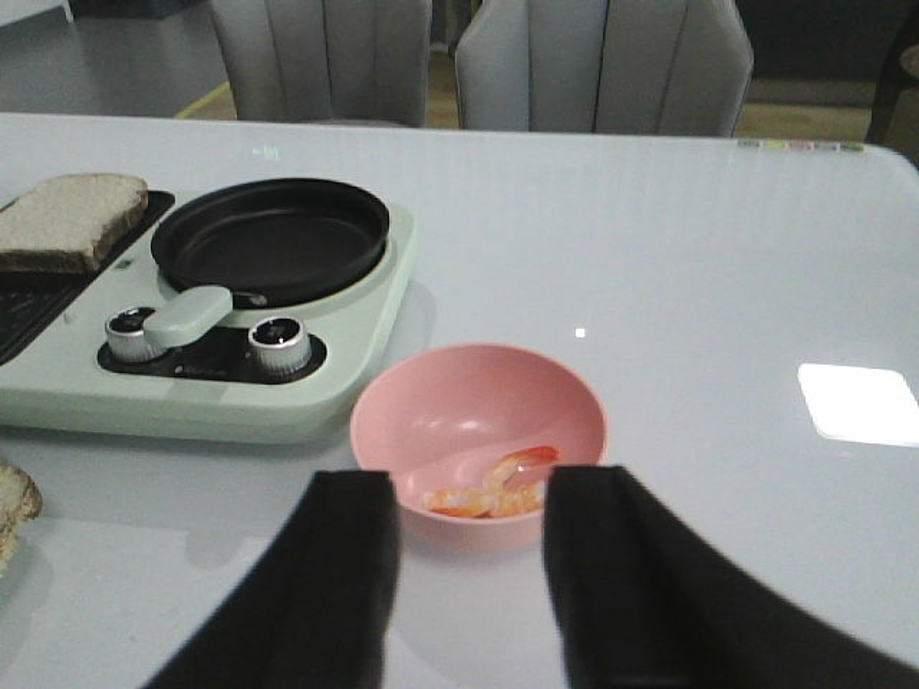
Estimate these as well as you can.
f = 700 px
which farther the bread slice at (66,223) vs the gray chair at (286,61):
the gray chair
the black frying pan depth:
529 millimetres
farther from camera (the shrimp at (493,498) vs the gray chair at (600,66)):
the gray chair
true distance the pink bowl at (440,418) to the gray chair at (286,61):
1505 millimetres
